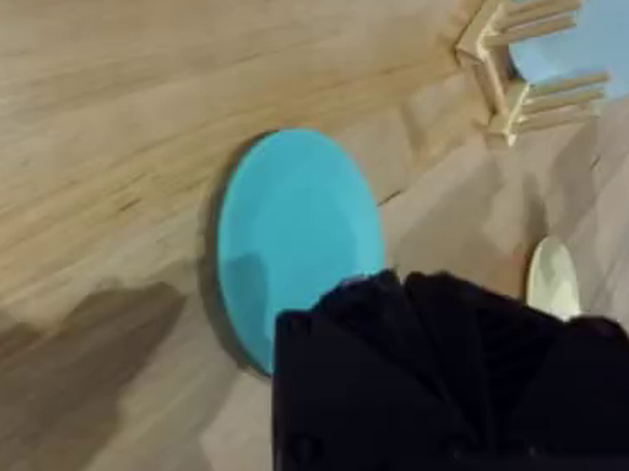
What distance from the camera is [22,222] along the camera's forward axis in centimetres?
18.1

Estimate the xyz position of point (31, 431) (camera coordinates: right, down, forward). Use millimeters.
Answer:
(-85, 59, 179)

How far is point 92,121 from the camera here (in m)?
0.203

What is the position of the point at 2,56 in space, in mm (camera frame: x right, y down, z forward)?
(-95, -54, 180)

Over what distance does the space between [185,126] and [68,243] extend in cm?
6.9

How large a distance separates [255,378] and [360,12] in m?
0.204

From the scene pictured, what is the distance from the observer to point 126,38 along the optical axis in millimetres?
217

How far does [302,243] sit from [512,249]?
9.99 inches

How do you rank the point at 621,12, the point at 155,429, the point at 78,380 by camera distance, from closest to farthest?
the point at 78,380 → the point at 155,429 → the point at 621,12

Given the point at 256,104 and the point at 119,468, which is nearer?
the point at 119,468

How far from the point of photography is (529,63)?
0.478 metres

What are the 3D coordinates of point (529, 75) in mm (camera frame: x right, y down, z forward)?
(161, -121, 483)

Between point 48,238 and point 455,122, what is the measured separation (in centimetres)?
30.1

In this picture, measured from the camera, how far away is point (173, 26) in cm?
23.5

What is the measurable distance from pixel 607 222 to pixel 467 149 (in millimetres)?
342

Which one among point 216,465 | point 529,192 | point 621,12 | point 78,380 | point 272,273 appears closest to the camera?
point 78,380

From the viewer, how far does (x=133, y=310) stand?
211 millimetres

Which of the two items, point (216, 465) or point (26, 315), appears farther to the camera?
point (216, 465)

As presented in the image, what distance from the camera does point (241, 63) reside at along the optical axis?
0.263 m

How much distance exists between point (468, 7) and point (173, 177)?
1.006ft

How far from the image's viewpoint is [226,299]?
23.6 centimetres

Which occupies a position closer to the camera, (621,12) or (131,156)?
(131,156)

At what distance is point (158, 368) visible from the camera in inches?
8.56
